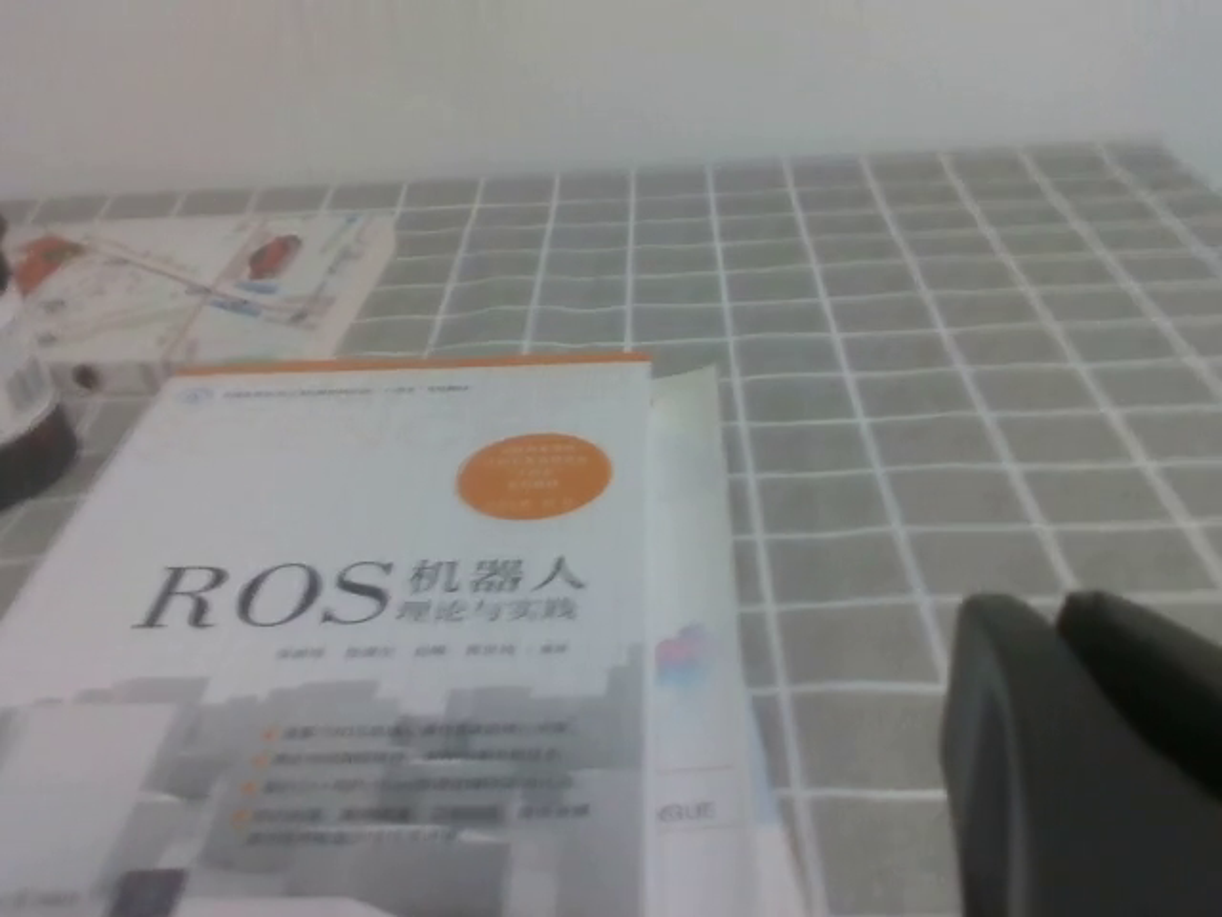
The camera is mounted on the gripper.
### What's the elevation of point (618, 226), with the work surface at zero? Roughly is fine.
Around 0 centimeters.

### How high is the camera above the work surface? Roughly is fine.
Around 24 centimeters.

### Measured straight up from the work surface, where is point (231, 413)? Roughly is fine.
Around 4 centimeters.

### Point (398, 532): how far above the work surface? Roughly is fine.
Around 4 centimeters.

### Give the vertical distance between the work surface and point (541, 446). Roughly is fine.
Around 4 centimeters.

